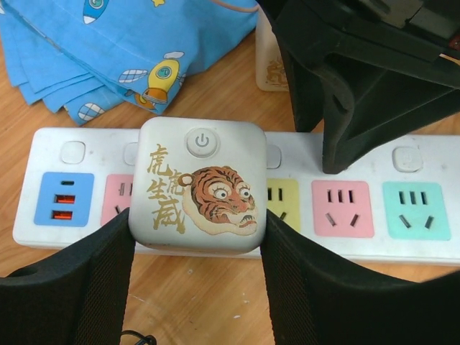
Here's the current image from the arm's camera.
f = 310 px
In a horizontally mirrored copy of this shot, the white glossy cube adapter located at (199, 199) sits on which side of the plug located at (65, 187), right or left? -> Left.
To move the plug farther from the middle of the picture, which way would it have to go, left or right? -> Left.
If you ran a tape measure from the lens to each object, which of the white glossy cube adapter or the plug would give the smaller reading? -> The white glossy cube adapter.
First claim: the plug is nearer the camera than the white glossy cube adapter. Second claim: the white glossy cube adapter is nearer the camera than the plug. Which is true, the first claim or the second claim? -> The second claim.
